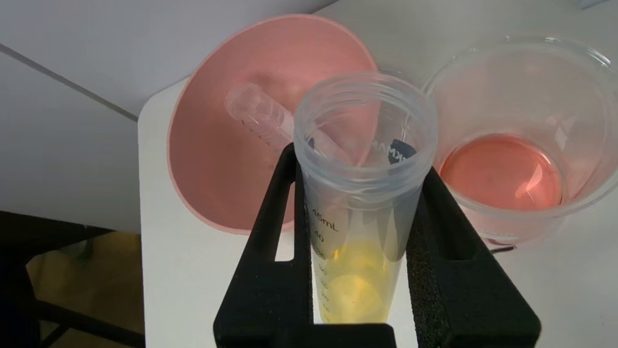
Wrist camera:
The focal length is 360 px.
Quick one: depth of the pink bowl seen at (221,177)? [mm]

270mm.

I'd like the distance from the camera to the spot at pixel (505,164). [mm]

229mm.

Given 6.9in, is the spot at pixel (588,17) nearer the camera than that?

Nope.

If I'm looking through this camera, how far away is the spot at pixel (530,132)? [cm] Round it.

21cm.

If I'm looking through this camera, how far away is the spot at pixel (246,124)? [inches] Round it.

11in.

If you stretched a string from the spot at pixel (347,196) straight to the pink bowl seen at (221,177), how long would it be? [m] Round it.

0.19m.

